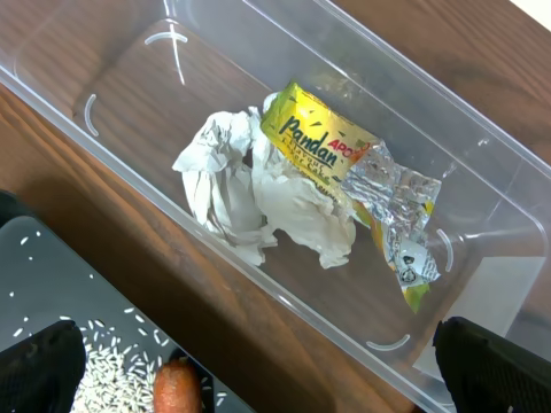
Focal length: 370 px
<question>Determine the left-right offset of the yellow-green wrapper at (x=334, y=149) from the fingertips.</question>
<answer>0.05 meters right to line up with the yellow-green wrapper at (x=334, y=149).</answer>
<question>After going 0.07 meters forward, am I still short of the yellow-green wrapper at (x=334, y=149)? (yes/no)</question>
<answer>Yes</answer>
